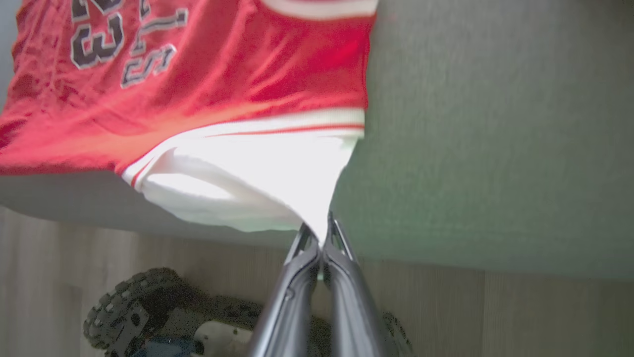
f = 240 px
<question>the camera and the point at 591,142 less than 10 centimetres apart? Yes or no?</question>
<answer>no</answer>
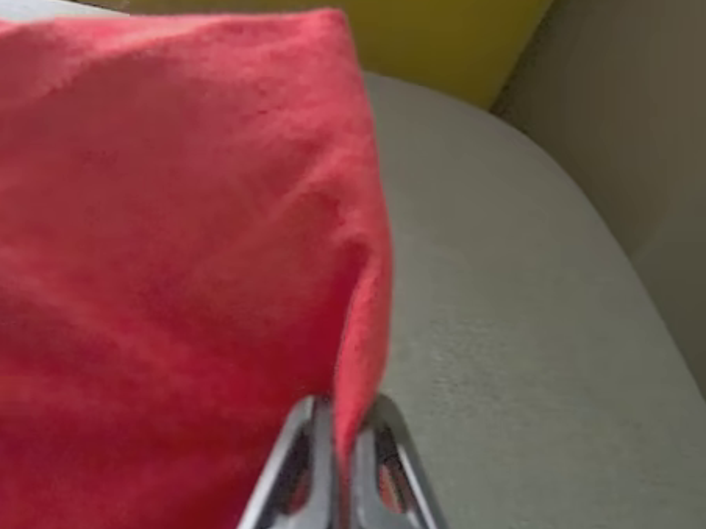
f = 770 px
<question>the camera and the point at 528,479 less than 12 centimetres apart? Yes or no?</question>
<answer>no</answer>
